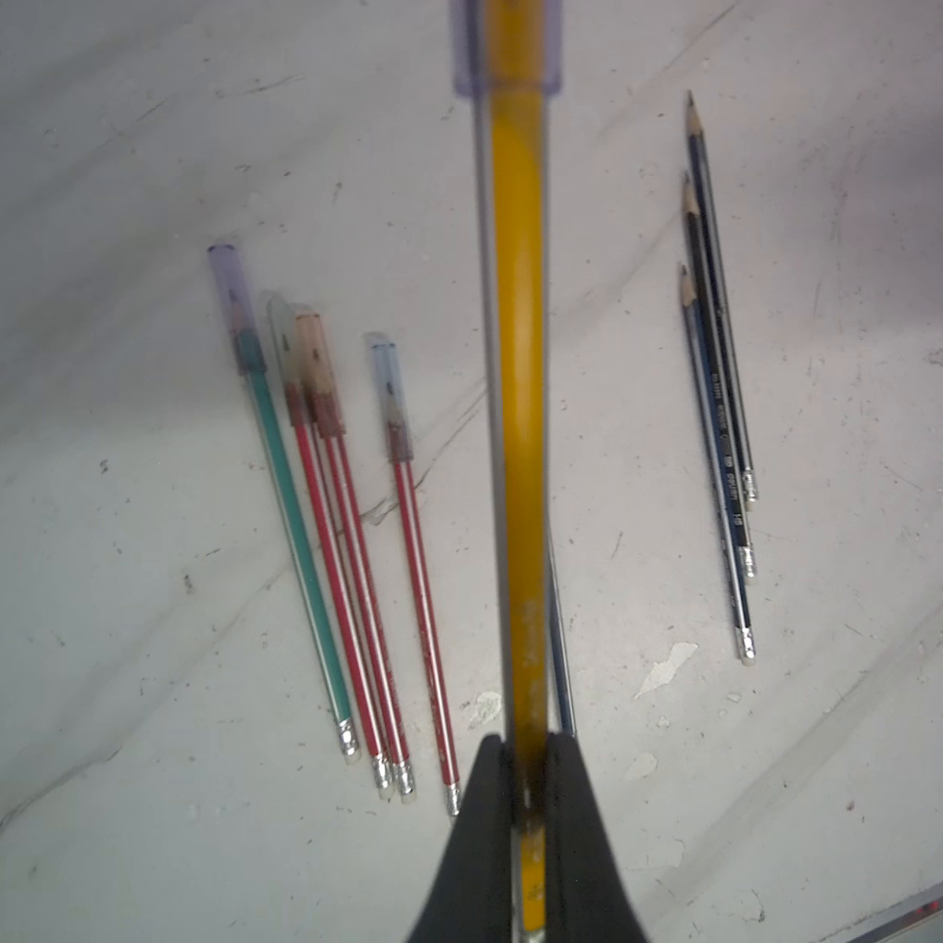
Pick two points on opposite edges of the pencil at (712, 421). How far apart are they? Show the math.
Physical size ≈ 18.2 cm
Edge pixels: (688, 273), (751, 662)
Apparent size = sqrt((751 - 688)^2 + (662 - 273)^2) = 394 px
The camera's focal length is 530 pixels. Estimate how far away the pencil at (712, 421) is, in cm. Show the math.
Distance from the camera = focal length * physical size / apparent size = 530 * 18.2 / 394 = 24.5 cm
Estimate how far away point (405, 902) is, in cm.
24.0
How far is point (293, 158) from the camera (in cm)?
21.5
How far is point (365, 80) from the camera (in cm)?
21.9
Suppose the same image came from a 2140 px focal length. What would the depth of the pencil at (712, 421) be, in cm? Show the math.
Distance from the camera = focal length * physical size / apparent size = 2140 * 18.2 / 394 = 98.9 cm
